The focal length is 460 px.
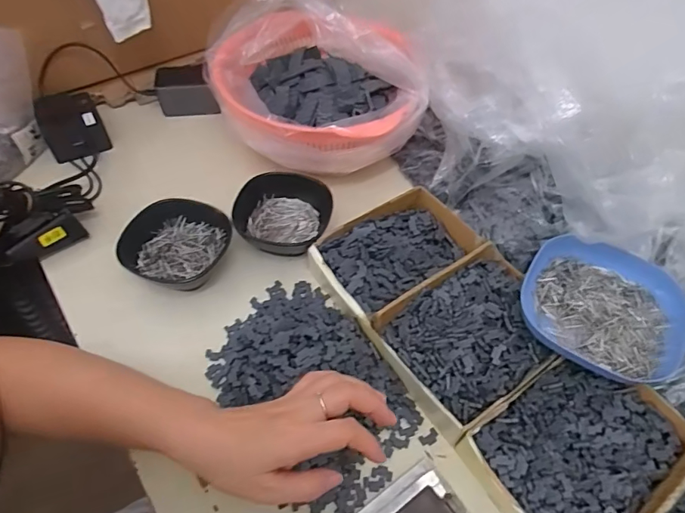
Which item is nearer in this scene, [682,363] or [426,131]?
[682,363]

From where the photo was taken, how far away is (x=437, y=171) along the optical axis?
588 mm

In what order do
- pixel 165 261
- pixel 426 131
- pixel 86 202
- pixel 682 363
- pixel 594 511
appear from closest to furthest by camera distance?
1. pixel 594 511
2. pixel 682 363
3. pixel 165 261
4. pixel 86 202
5. pixel 426 131

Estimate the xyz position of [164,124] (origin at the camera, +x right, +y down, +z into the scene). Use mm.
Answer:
(-257, -191, 675)

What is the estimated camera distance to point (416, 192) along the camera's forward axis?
0.542 metres

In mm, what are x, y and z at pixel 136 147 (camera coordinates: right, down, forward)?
(-287, -152, 653)

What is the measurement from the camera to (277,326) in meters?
0.449

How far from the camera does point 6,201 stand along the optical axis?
0.484 meters

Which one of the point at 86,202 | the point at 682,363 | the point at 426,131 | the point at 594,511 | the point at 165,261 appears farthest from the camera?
the point at 426,131

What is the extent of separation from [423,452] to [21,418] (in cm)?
32.1

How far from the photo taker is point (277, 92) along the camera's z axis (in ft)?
1.970

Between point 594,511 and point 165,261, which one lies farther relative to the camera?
point 165,261

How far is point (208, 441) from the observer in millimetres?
312

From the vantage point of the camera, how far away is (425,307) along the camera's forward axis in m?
0.445

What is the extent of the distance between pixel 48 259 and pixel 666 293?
0.642 meters

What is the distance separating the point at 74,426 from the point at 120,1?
498 millimetres

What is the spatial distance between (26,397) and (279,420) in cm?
18.9

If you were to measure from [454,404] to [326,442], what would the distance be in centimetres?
14.7

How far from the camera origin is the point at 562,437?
1.283ft

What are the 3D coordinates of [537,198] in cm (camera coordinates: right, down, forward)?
(21.8, -6.5, 51.5)

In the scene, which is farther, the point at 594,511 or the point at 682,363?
the point at 682,363

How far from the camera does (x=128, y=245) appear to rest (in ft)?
1.629

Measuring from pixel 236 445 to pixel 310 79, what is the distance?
1.466 ft
